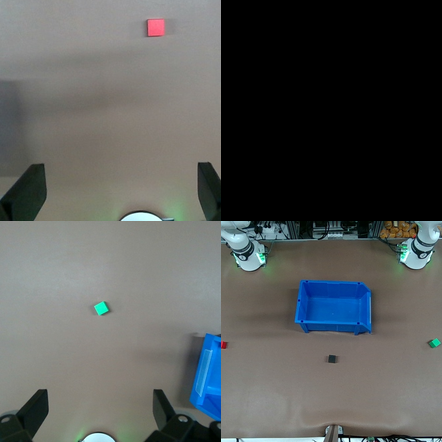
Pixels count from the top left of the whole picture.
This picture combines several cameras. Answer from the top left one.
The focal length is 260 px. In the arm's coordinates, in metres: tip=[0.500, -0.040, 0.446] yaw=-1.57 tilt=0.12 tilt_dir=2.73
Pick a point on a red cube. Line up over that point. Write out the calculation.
Red cube: at (155, 27)
Going straight down, the gripper lands at: (141, 54)
Offset right in the image ≈ 0.032 m
Offset up in the image ≈ 0.063 m
Image right, in the arm's axes = (cos(yaw), sin(yaw)) = (cos(-1.57), sin(-1.57)) = (0.001, -1.000)
Image up, in the arm's axes = (-sin(yaw), cos(yaw)) = (1.000, 0.001)
Move = offset right × image right + offset up × image up = 0.032 × (0.001, -1.000) + 0.063 × (1.000, 0.001) = (0.063, -0.032) m
New position = tip + move = (0.500, -0.040) + (0.063, -0.032) = (0.563, -0.072) m
Length of the move = √(0.063² + (-0.032)²) = 0.071 m
Lined up before moving (within 0.02 m)? 0.071 ≥ 0.02, so no
